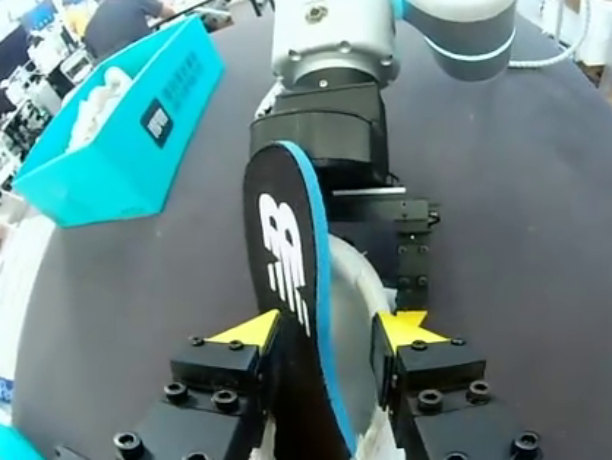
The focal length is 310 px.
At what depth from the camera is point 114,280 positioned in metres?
0.347

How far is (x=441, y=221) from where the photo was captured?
0.862 feet

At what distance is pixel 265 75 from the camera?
1.628 ft

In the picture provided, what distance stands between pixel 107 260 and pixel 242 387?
1.296ft

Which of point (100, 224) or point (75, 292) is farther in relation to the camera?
point (100, 224)

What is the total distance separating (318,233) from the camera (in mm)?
112

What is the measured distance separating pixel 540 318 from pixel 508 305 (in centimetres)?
3.2

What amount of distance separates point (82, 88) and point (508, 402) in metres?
0.833

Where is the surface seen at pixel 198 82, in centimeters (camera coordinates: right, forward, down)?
(-19.2, 47.0, -24.8)

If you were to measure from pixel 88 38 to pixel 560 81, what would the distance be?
203.3 centimetres

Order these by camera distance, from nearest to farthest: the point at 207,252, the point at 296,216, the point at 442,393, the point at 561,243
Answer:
the point at 442,393 < the point at 296,216 < the point at 561,243 < the point at 207,252

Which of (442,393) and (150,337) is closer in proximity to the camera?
(442,393)

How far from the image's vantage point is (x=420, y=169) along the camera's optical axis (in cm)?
29.9

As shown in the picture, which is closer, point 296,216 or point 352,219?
point 296,216

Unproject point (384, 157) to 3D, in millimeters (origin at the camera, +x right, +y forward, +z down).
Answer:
(44, 167, -40)

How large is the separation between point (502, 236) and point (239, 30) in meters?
0.800

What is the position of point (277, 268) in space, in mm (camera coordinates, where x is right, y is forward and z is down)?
(-13, 136, 17)

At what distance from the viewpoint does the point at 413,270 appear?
18.6 centimetres

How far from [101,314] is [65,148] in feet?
1.219

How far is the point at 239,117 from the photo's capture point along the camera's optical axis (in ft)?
1.454

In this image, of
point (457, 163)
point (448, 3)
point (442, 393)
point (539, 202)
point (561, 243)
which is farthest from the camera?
point (457, 163)

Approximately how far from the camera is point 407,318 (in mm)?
182

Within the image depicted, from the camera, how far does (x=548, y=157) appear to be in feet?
0.829
